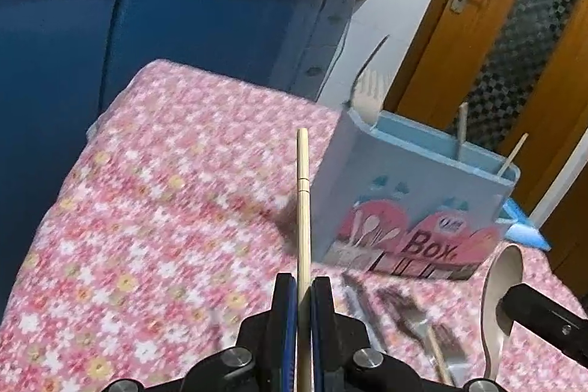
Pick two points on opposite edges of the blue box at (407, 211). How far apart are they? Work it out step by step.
True size ≈ 12.8 cm
Edge pixels: (395, 276), (424, 127)
Size in the image = √((424 − 395)² + (276 − 127)²) = 152 px
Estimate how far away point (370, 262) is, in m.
0.289
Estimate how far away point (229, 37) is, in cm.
78.6
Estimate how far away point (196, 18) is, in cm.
63.9
